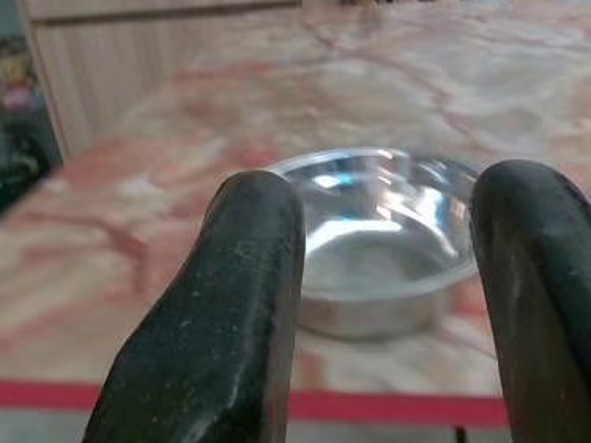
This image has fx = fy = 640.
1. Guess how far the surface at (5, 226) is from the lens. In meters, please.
About 0.462 m.
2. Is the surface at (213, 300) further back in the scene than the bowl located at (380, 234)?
Nope.
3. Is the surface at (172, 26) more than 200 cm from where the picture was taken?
Nope.
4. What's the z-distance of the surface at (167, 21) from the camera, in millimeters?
About 1226 mm.
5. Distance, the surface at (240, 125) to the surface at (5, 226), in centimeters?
About 21.6 cm.
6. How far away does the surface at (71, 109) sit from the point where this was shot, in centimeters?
About 137.0 cm.
